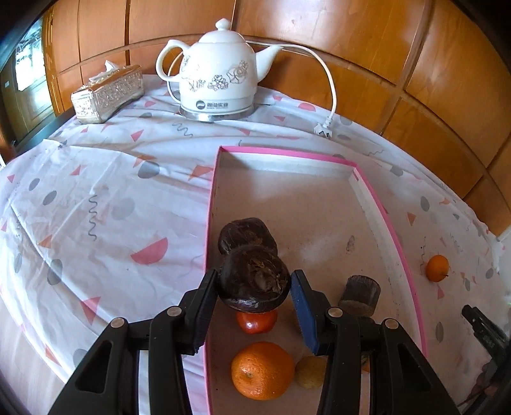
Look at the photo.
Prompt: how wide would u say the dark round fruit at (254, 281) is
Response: Maybe 4.0 centimetres.

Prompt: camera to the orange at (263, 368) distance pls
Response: The orange at (263, 368) sits about 8.8 centimetres away.

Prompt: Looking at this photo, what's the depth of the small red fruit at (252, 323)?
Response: About 11.3 centimetres.

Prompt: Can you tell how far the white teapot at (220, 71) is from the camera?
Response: The white teapot at (220, 71) sits about 23.8 centimetres away.

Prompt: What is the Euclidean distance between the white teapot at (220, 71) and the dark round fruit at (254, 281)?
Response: They're about 30.6 centimetres apart.

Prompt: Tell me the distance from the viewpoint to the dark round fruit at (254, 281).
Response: It's 10.2 centimetres away.

